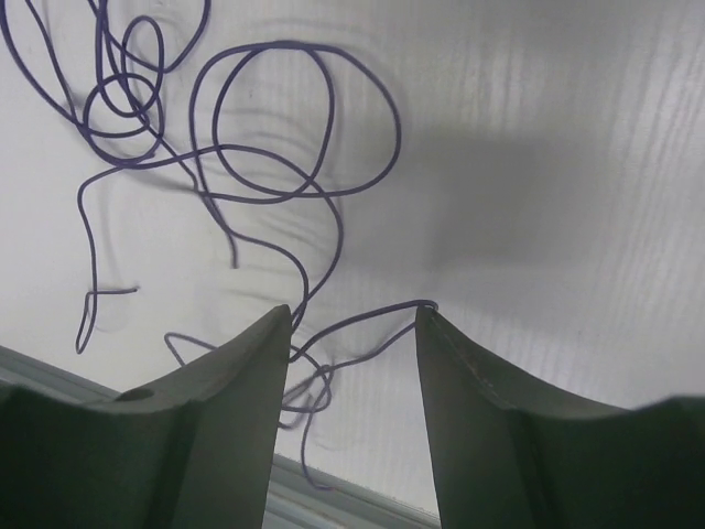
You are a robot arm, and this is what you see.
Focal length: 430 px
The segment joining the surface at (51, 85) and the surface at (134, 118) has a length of 5.2 centimetres.
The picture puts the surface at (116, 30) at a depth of 17.5 centimetres.
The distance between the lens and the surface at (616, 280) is 13.7 centimetres.
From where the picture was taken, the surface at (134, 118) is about 19.0 centimetres away.
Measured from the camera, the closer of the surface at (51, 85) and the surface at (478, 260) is the surface at (478, 260).
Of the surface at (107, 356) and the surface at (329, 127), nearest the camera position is the surface at (329, 127).
